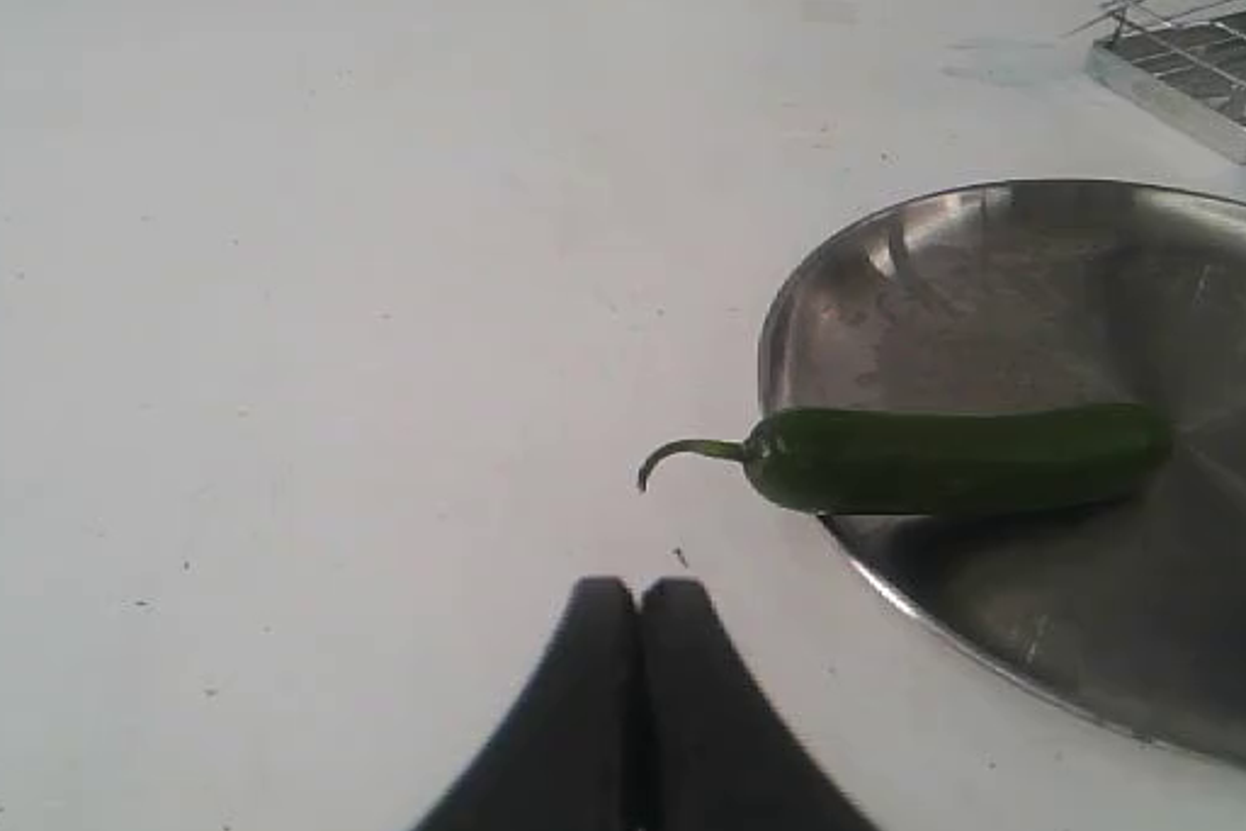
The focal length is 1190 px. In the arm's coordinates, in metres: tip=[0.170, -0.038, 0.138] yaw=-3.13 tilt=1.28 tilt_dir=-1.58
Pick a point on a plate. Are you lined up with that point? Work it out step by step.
Plate: at (1210, 594)
Going straight down, the gripper lands: below the picture
Offset right in the picture ≈ 0.160 m
Offset up in the picture ≈ 0.138 m
Picture right, in the arm's axes = (cos(yaw), sin(yaw)) = (cos(-3.13), sin(-3.13)) = (-1.000, -0.012)
Picture up, in the arm's axes = (-sin(yaw), cos(yaw)) = (0.012, -1.000)
Move = offset right × picture right + offset up × picture up = 0.160 × (-1.000, -0.012) + 0.138 × (0.012, -1.000) = (-0.158, -0.140) m
New position = tip + move = (0.170, -0.038) + (-0.158, -0.140) = (0.012, -0.178) m
Length of the move = √((-0.158)² + (-0.140)²) = 0.211 m
Lined up (within 0.02 m)? 0.211 ≥ 0.02, so no
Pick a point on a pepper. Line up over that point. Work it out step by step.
Pepper: at (955, 458)
Going straight down, the gripper lands: below the picture
Offset right in the picture ≈ 0.093 m
Offset up in the picture ≈ 0.163 m
Picture right, in the arm's axes = (cos(yaw), sin(yaw)) = (cos(-3.13), sin(-3.13)) = (-1.000, -0.012)
Picture up, in the arm's axes = (-sin(yaw), cos(yaw)) = (0.012, -1.000)
Move = offset right × picture right + offset up × picture up = 0.093 × (-1.000, -0.012) + 0.163 × (0.012, -1.000) = (-0.091, -0.164) m
New position = tip + move = (0.170, -0.038) + (-0.091, -0.164) = (0.079, -0.202) m
Length of the move = √((-0.091)² + (-0.164)²) = 0.188 m
Lined up before moving (within 0.02 m)? 0.188 ≥ 0.02, so no
